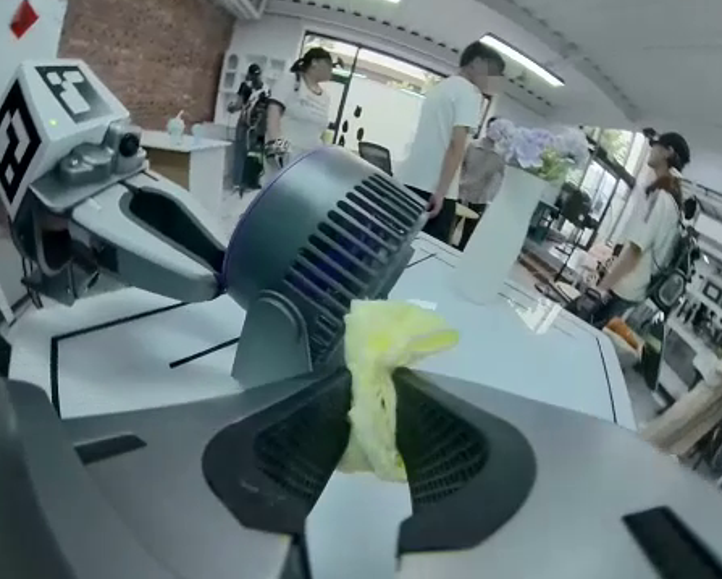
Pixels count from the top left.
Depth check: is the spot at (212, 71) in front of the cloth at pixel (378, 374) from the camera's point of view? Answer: no
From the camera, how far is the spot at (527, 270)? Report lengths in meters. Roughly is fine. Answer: 3.18 m
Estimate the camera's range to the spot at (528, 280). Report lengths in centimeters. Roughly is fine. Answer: 288 cm
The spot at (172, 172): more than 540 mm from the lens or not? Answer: yes
